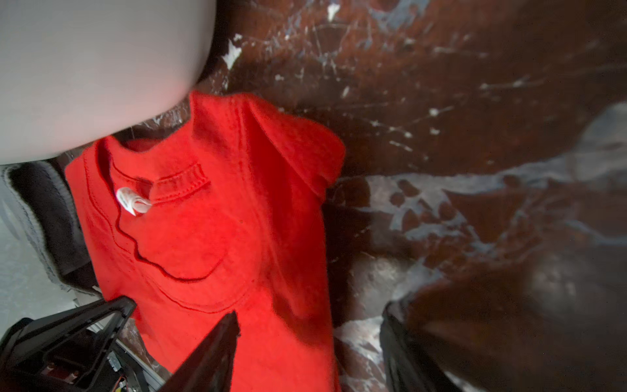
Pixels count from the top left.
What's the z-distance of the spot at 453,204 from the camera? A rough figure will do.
The camera is 3in from the spot at 453,204.
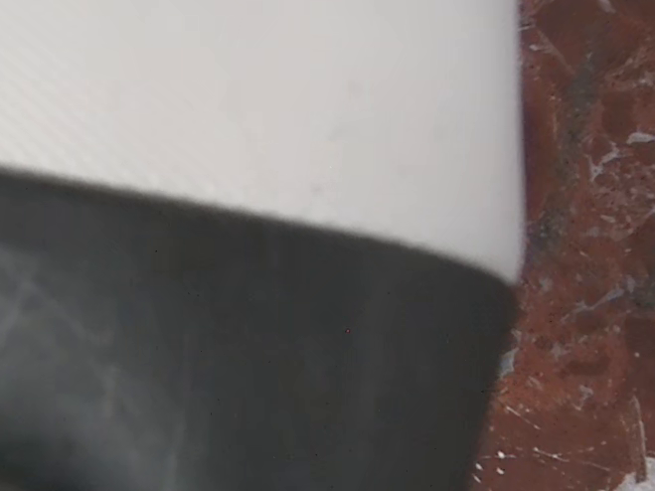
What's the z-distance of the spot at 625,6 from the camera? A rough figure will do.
The camera is 12in from the spot at 625,6.
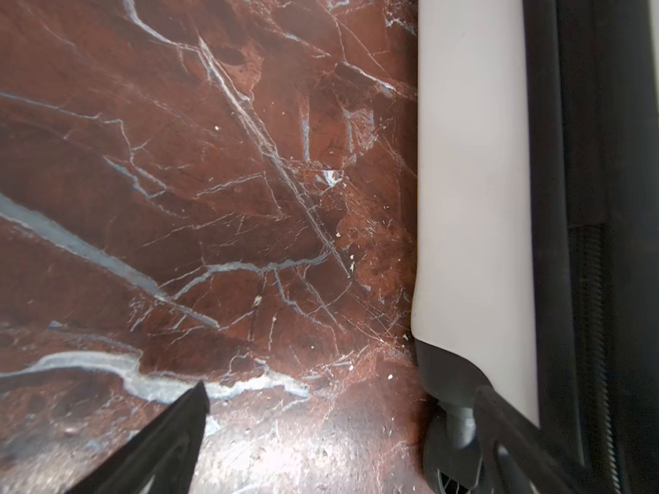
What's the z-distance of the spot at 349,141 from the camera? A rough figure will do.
The camera is 7in from the spot at 349,141.
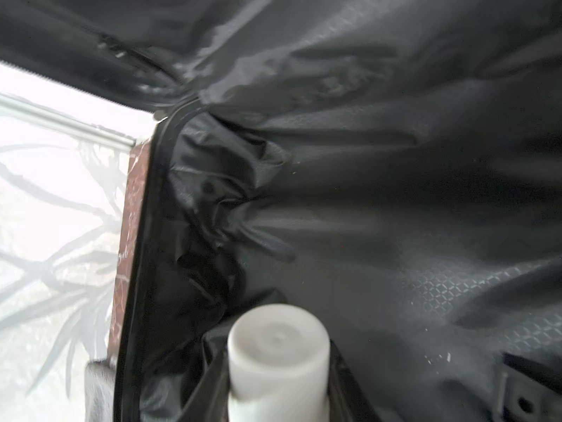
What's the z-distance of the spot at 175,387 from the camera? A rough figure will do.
The camera is 9in from the spot at 175,387.
